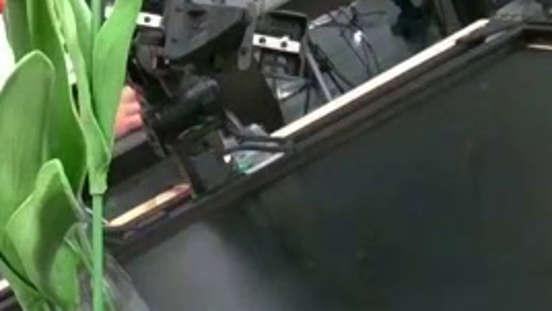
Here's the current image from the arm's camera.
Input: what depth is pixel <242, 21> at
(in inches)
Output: 21.6
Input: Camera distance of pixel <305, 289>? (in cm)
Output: 51.4
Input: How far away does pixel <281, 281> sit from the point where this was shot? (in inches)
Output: 21.3
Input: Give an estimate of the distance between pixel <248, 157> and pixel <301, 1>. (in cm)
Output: 37.7
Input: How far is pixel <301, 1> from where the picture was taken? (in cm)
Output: 109.2
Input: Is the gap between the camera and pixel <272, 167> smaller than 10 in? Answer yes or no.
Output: no
